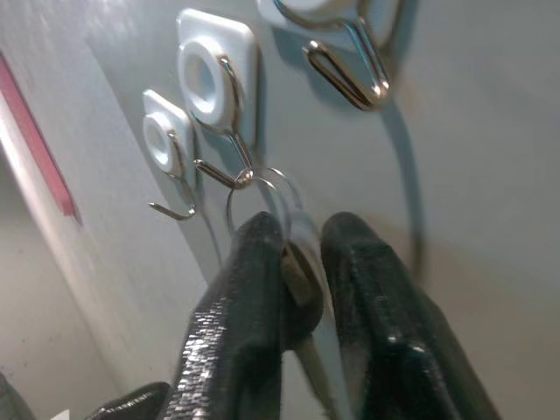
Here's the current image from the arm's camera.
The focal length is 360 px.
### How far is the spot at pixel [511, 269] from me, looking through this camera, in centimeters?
8.0 centimeters

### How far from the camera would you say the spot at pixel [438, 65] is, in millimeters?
75 millimeters

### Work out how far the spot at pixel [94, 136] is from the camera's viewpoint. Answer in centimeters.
29.6 centimeters

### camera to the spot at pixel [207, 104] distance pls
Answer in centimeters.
13.1 centimeters

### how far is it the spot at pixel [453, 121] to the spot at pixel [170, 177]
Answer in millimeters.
158 millimeters

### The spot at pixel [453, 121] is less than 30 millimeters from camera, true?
nope

